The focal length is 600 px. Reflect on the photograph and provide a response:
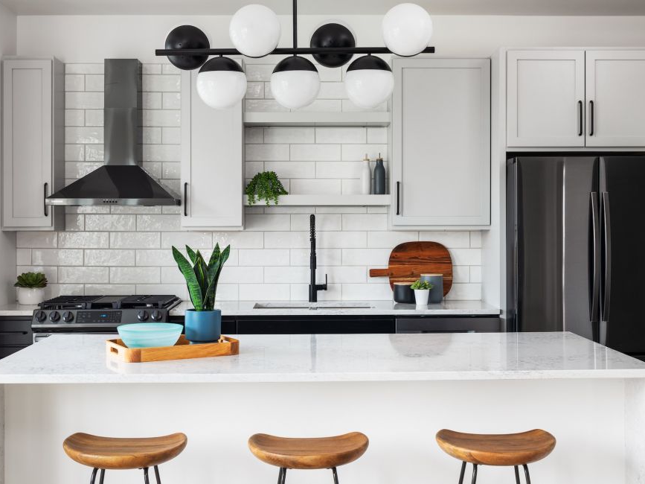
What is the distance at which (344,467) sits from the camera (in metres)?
2.35

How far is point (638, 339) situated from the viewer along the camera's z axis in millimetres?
3539

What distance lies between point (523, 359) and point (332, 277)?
223 cm

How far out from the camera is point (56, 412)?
7.61 feet

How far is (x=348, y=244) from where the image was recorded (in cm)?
435

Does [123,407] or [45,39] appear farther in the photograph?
[45,39]

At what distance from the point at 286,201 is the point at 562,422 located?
7.29 feet

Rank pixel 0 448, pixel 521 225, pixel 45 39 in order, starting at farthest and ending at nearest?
pixel 45 39
pixel 521 225
pixel 0 448

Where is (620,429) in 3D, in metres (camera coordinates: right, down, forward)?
(1.17, 0.74, 2.39)

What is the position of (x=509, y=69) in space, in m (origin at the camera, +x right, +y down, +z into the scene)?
(1.15, -1.06, 3.74)

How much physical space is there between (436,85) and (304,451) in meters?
2.73

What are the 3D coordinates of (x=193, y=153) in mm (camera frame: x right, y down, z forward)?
(-850, -579, 3955)

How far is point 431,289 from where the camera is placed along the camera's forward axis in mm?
4009

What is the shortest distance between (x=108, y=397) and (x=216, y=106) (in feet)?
3.90

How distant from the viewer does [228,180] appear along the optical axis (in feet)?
13.0

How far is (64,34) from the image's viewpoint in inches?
167

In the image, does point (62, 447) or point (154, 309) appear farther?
point (154, 309)

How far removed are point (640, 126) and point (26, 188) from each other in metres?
3.95

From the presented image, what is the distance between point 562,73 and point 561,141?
0.42 m

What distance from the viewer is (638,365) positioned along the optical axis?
2.15m

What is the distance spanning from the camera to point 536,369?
2.05m

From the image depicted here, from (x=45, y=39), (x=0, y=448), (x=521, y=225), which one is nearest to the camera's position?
(x=0, y=448)

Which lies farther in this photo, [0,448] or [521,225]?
[521,225]
